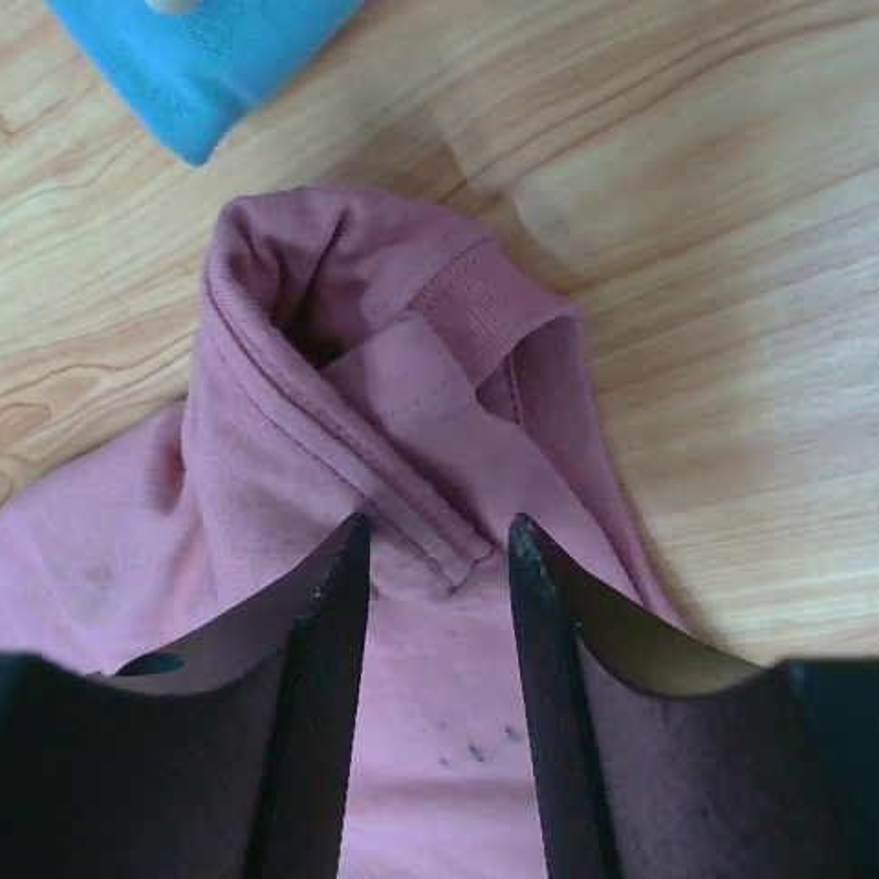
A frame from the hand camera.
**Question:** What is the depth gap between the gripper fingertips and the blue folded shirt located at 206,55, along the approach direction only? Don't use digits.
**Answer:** Four centimetres

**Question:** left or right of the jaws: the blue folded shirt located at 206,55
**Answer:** Left

